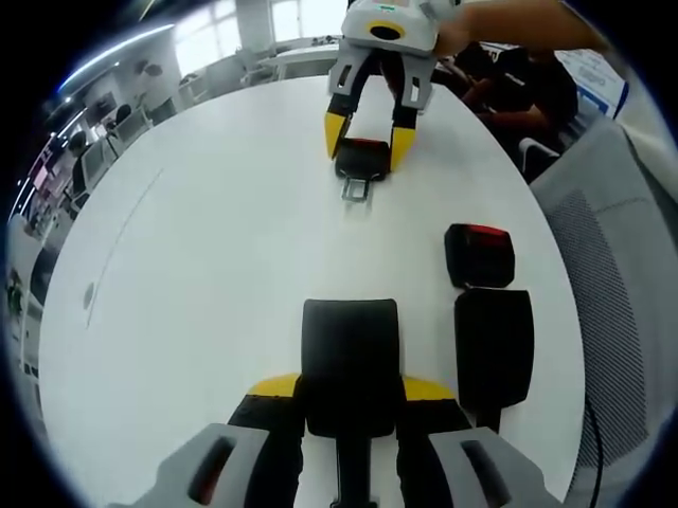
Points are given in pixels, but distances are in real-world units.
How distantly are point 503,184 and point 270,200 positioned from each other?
266 millimetres

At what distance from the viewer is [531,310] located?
0.368ft

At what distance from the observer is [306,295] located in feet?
0.486

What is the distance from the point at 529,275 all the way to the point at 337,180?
203mm

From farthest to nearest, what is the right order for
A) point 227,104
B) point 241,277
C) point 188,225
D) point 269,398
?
point 227,104, point 188,225, point 241,277, point 269,398

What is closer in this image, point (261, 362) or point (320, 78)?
point (261, 362)

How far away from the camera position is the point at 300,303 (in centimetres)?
14.6

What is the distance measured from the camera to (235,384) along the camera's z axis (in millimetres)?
118

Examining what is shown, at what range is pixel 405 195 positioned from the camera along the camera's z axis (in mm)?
194

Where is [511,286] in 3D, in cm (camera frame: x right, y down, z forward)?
(13.6, 1.4, 15.2)

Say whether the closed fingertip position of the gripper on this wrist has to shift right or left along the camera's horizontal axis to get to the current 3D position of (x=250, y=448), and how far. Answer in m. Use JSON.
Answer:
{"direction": "left", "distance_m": 0.033}

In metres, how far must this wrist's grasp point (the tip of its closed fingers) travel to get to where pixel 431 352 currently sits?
0.052

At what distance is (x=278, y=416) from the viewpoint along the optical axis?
0.068 m

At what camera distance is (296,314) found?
0.466 feet

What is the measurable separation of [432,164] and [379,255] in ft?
0.466

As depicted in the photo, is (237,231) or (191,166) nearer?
(237,231)

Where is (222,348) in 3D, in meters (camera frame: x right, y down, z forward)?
(-0.085, 0.053, 0.128)

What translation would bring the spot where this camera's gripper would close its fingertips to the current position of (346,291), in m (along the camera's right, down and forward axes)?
(-0.004, -0.044, 0.034)

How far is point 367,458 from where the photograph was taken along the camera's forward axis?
0.075 metres

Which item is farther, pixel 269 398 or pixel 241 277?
pixel 241 277

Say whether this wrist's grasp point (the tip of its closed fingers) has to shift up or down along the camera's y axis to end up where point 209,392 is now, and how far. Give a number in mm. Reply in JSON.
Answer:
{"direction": "down", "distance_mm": 23}

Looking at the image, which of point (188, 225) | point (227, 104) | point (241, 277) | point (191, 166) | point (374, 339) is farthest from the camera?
point (227, 104)

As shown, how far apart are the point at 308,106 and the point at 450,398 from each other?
1.376 ft

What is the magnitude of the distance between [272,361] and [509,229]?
23.6 cm

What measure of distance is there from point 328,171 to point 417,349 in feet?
0.589

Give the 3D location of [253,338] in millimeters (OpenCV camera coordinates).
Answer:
(-62, 45, 134)

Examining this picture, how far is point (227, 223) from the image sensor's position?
17.9cm
